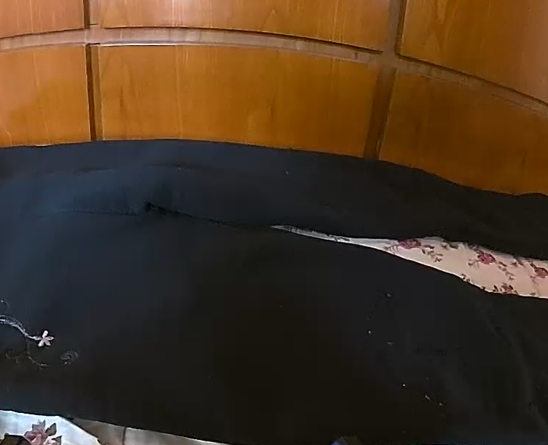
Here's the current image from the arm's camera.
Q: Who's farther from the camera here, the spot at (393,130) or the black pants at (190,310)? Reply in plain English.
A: The spot at (393,130) sits farther back.
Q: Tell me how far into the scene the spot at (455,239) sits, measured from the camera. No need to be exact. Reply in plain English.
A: Maybe 0.46 metres.
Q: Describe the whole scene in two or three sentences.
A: A dark garment that looks like a pair of trousers is laid out across a surface, with a small embroidered flower near the left side. Pale fabric with a floral print shows through the gap between its legs and at the lower left. Behind it is a panelled surface of glossy orange-brown wood.
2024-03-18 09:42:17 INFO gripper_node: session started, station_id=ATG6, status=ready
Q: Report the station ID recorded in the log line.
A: The station ID recorded in the log line is ATG6.
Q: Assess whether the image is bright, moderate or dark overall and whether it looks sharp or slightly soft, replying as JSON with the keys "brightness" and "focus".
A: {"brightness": "moderate", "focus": "slightly soft"}
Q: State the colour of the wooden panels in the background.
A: The wooden panels are orange-brown.
